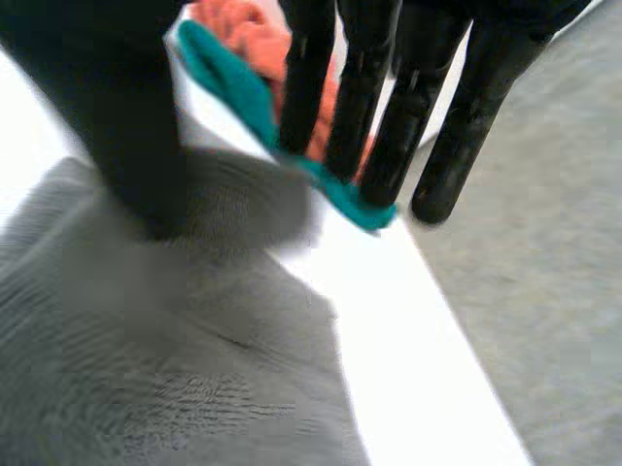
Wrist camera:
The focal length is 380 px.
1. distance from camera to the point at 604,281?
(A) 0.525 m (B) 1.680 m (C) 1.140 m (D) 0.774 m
A
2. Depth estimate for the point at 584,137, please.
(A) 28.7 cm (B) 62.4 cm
B
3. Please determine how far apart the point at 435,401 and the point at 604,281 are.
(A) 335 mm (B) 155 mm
A
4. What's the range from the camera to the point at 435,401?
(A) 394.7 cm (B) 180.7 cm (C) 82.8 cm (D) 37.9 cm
D
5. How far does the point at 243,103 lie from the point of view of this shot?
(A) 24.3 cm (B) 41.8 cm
B
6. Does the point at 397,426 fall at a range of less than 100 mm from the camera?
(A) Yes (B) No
B
